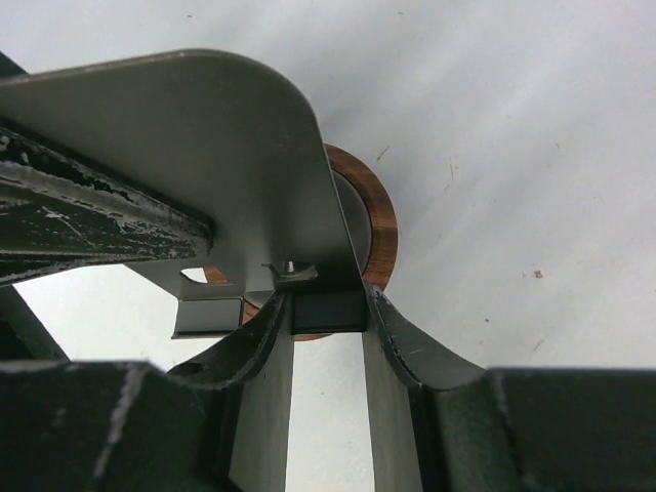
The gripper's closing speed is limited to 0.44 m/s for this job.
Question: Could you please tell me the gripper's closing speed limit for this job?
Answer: 0.44 m/s

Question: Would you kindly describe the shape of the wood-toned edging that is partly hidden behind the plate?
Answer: Round, like a ring

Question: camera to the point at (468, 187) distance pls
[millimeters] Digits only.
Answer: 215

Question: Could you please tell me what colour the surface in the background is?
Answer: The surface in the background is white.

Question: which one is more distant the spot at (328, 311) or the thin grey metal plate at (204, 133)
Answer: spot at (328, 311)

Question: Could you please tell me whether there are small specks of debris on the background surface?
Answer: Yes, there are.

